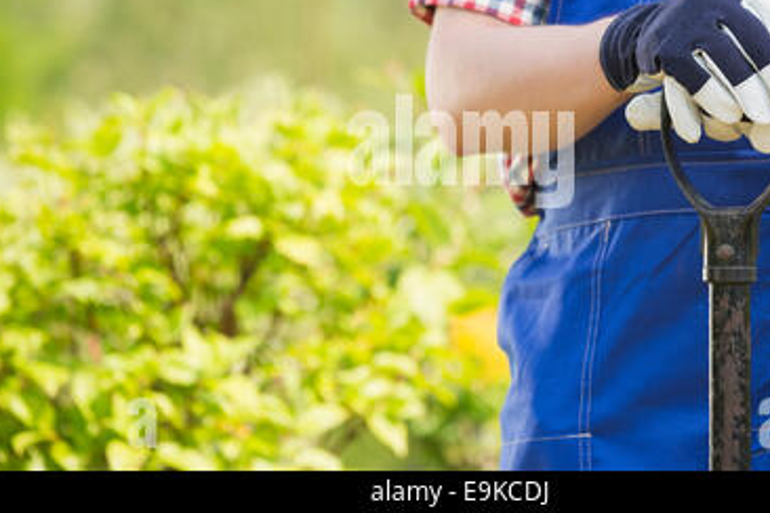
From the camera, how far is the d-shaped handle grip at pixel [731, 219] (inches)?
It's roughly 56.4 in from the lens.

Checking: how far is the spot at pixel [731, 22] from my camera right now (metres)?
Looks like 1.410 m.

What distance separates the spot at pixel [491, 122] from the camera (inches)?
The camera is 65.5 in from the spot at pixel [491, 122].

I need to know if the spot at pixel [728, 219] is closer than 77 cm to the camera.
Nope

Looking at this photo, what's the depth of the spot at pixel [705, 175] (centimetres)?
160.5 cm or so.

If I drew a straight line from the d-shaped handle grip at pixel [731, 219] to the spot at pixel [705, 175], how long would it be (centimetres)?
My estimate is 17.7 cm.

